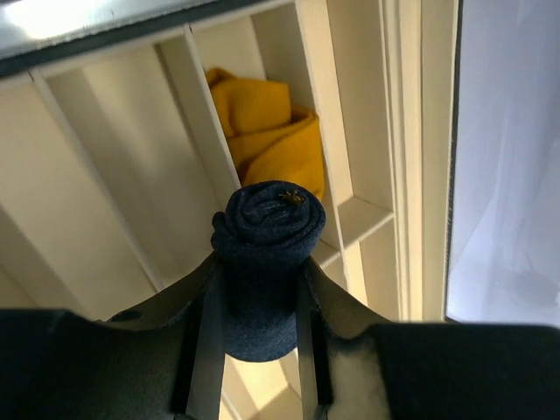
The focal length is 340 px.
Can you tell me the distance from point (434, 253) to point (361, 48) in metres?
0.184

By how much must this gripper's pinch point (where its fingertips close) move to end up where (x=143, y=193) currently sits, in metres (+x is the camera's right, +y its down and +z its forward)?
(-0.070, -0.028, 0.043)

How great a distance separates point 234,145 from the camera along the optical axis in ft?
0.609

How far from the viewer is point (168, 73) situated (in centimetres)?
17.7

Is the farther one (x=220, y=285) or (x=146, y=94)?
(x=146, y=94)

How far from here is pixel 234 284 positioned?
128mm

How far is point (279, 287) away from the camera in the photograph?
0.128m

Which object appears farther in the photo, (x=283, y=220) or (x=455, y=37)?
(x=455, y=37)

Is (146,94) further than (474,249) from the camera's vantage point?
No

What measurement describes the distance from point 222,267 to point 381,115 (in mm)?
163

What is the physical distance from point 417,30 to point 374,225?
5.23 inches

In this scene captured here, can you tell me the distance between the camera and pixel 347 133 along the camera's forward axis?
0.254m

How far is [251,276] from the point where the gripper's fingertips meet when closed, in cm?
2.5

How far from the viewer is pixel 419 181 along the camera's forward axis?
0.268m

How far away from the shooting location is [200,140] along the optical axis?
0.622ft

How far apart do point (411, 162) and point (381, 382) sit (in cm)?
24.5

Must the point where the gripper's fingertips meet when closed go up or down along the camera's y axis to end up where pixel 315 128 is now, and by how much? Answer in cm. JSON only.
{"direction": "up", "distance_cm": 6.5}

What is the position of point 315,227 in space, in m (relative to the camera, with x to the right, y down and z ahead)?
(0.014, 0.006, 0.129)

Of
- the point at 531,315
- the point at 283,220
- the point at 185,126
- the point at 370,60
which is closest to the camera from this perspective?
the point at 283,220

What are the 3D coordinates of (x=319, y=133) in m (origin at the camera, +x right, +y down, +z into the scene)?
(0.024, -0.045, 0.198)

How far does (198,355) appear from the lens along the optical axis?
8.0cm

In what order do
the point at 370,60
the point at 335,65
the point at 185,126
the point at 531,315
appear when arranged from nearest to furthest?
the point at 185,126
the point at 370,60
the point at 335,65
the point at 531,315

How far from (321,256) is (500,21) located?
223 millimetres

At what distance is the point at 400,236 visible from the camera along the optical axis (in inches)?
11.14

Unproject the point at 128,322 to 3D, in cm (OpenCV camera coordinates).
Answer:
(-2.9, 2.1, 6.5)

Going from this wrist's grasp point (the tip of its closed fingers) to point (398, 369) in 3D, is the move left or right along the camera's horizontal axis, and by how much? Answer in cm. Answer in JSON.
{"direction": "right", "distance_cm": 1.7}
